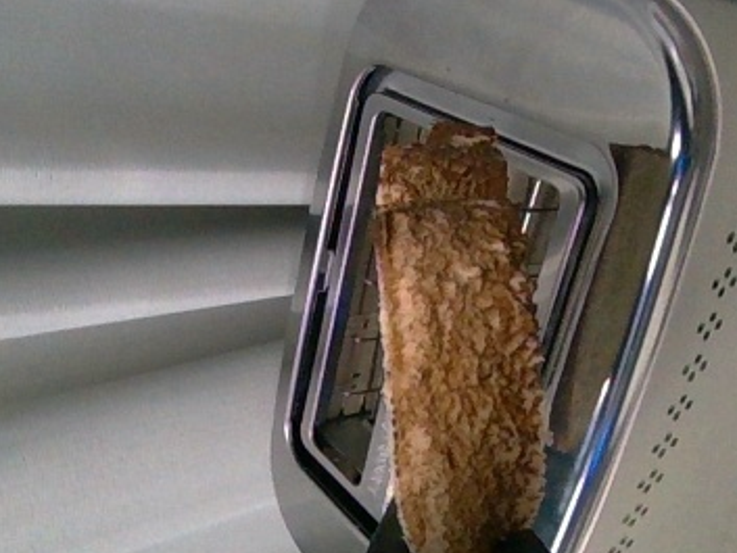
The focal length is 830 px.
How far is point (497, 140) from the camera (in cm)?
24.6
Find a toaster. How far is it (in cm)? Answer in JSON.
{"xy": [723, 161], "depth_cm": 20.7}
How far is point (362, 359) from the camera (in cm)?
33.4
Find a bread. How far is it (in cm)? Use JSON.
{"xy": [456, 286], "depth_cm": 8.4}
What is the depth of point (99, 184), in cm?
35.0
